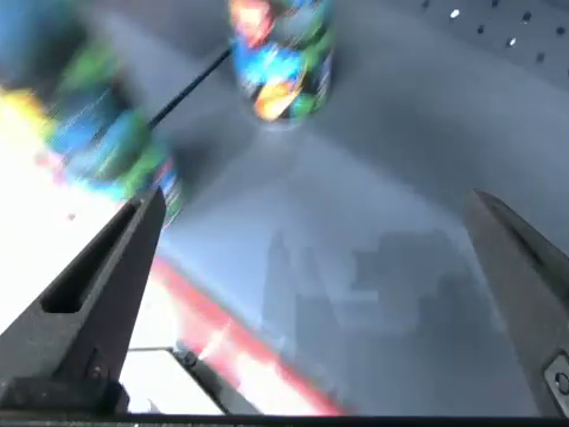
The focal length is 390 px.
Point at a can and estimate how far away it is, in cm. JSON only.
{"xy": [281, 42], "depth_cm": 22.4}
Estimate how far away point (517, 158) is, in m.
0.28
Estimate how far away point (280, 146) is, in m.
0.29
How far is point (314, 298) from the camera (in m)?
0.24
